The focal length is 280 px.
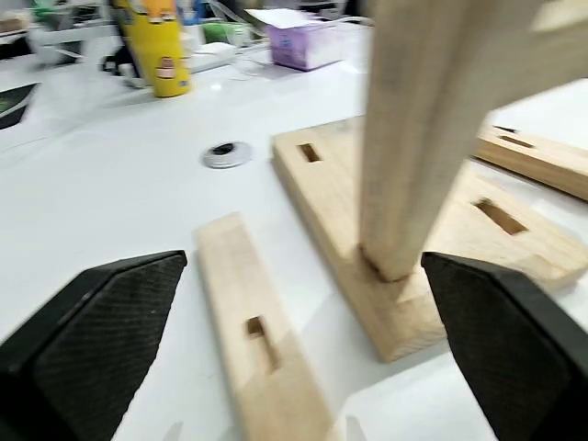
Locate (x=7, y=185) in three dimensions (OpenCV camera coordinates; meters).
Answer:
(-0.330, -0.063, 0.310)

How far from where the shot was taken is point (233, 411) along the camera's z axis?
136 mm

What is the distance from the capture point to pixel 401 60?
7.6 centimetres

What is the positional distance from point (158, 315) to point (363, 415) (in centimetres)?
10.5

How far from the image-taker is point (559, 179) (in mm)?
231

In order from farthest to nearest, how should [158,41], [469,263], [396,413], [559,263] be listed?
1. [158,41]
2. [559,263]
3. [396,413]
4. [469,263]

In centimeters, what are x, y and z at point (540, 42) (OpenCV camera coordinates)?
(7.8, -6.4, 8.9)

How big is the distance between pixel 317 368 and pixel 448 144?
0.12 m

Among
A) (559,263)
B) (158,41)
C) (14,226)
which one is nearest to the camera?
(559,263)

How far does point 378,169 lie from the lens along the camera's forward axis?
0.353ft

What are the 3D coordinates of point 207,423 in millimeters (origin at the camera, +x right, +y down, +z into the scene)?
(-45, 87, 133)

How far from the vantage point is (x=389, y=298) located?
0.475 feet

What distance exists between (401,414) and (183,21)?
605 millimetres

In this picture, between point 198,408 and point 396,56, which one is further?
point 198,408

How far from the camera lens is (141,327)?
0.07 m

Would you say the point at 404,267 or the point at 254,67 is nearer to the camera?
the point at 404,267

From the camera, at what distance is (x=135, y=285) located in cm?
7.0

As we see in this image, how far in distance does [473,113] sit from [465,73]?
1.4cm

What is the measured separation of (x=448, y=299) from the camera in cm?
8.0

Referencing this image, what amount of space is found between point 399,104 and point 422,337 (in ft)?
0.35

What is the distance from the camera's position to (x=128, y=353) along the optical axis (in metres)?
0.07

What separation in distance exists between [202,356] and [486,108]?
0.546ft

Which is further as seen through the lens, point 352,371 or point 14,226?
point 14,226
